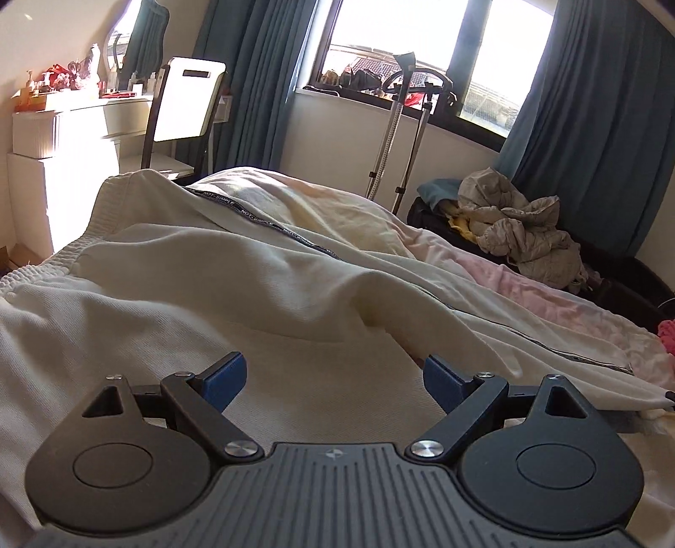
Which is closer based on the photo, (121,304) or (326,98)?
(121,304)

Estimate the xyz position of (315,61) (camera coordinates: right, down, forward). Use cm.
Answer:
(-10.7, -129.3, 153.4)

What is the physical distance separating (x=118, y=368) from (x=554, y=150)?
1.885 meters

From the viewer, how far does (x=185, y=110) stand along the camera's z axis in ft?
3.328

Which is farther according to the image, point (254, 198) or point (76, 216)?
point (76, 216)

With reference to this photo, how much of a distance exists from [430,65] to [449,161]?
1.980 feet

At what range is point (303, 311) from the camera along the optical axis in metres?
0.224

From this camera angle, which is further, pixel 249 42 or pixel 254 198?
pixel 249 42

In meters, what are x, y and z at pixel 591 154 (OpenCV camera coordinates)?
(1.434, -0.708, 1.206)

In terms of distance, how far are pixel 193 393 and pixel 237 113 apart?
1836mm

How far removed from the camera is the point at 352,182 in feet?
5.589

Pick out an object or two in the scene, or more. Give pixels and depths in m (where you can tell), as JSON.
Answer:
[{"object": "white dresser", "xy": [63, 160]}, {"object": "cream zip-up jacket", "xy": [262, 269], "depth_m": 0.234}]

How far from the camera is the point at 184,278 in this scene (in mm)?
232

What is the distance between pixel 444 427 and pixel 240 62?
6.319 feet

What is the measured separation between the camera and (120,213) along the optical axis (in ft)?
0.934

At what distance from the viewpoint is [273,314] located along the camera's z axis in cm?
22.3

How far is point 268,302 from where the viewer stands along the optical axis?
0.737 ft

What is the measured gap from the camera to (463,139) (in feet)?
4.906
